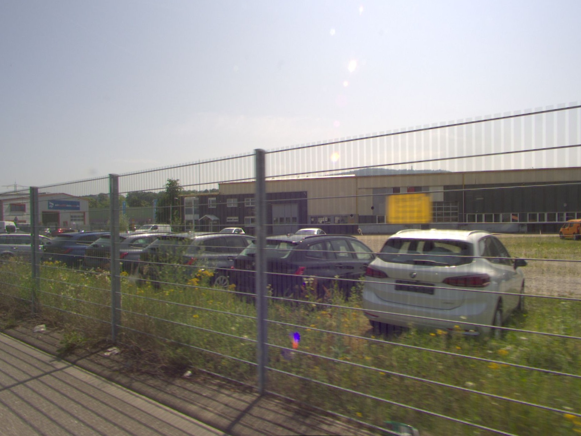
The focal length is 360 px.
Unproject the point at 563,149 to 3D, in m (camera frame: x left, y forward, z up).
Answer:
(-1.47, 1.83, 0.35)

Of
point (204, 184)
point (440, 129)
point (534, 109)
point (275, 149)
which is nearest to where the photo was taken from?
point (534, 109)

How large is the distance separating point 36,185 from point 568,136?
710 centimetres

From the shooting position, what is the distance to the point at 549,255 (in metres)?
17.5

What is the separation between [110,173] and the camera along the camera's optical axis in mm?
4542

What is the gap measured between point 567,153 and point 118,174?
4.58m

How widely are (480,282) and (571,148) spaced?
2738mm

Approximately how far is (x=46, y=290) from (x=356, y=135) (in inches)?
234

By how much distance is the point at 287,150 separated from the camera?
9.60ft

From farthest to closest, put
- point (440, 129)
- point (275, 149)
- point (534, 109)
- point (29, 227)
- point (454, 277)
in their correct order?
point (29, 227)
point (454, 277)
point (275, 149)
point (440, 129)
point (534, 109)

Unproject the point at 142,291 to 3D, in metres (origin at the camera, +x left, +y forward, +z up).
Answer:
(2.49, 6.19, -1.19)

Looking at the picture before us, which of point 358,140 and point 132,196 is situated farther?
point 132,196

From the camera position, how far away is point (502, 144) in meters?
2.05

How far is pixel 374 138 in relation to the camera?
2.48 metres

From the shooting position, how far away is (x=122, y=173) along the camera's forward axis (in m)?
4.52

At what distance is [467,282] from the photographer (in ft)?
13.7

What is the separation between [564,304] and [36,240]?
998cm

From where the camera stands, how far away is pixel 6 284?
23.4 feet

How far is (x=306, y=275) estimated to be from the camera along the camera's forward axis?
474 centimetres

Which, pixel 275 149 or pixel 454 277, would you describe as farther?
pixel 454 277

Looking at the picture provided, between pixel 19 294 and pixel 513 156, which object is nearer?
pixel 513 156

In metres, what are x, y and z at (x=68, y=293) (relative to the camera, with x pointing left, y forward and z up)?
(3.47, 5.81, -1.14)

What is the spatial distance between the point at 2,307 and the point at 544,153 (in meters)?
8.47
